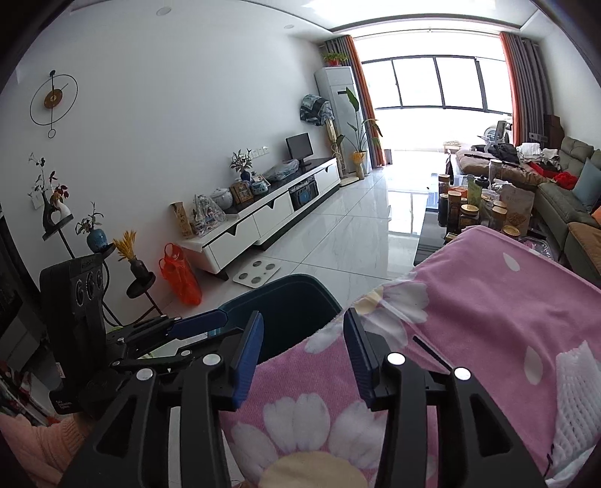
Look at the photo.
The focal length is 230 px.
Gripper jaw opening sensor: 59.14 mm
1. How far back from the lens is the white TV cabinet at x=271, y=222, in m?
It's about 1.92 m away.
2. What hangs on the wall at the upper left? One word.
clock
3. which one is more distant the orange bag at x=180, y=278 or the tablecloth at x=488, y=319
The orange bag, I'd say.
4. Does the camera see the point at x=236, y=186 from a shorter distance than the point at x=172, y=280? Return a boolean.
false
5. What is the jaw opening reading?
59.14 mm
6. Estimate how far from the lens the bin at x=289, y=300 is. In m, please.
About 0.40 m from the camera.
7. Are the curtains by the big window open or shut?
open
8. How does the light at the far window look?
The daylight there is very bright and overexposed.
